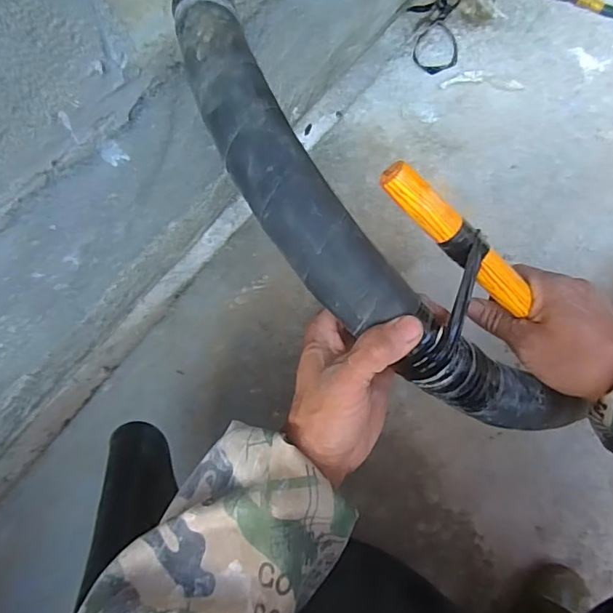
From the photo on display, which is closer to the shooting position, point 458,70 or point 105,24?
point 105,24

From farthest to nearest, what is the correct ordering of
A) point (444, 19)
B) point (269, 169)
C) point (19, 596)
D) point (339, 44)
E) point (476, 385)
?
point (444, 19), point (339, 44), point (19, 596), point (476, 385), point (269, 169)

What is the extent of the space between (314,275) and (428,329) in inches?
3.11

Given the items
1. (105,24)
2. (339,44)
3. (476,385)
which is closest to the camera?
(476,385)

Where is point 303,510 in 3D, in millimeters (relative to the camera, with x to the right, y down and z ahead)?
(0, 116, 297)

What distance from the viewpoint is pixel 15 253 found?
1.559ft

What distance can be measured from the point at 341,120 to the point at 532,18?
41.4 centimetres

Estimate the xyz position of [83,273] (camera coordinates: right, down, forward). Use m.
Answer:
(-0.259, -0.043, 0.588)

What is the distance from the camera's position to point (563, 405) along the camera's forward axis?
389 millimetres

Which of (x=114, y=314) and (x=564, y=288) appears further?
(x=114, y=314)

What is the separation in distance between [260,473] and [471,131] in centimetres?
69.3

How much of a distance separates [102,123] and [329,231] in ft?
0.964

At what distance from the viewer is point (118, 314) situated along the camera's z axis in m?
0.728

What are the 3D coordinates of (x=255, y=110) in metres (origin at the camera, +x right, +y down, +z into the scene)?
(-0.031, -0.122, 0.290)

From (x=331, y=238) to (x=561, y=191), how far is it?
2.069 feet

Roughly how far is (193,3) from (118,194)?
0.839ft

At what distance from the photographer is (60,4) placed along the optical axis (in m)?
0.345

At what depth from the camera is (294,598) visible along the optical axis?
0.289 meters

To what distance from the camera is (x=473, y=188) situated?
0.765 m

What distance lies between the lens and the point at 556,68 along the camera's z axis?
78.8 cm

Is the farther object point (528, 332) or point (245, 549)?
point (528, 332)

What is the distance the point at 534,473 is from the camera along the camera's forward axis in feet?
2.167

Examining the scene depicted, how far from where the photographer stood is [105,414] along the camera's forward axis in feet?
2.325
